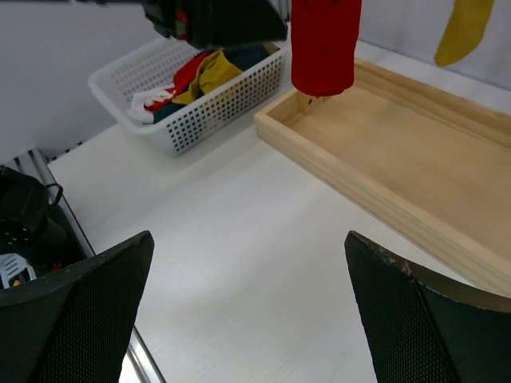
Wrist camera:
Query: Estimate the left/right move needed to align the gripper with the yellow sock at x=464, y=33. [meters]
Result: Roughly 0.264 m to the right.
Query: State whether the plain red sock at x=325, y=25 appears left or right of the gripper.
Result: From what I can see, right.
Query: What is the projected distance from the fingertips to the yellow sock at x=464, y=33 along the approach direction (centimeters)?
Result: Estimated 31.8 cm.
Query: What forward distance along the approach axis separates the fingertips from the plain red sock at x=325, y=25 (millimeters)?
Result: 234 mm.
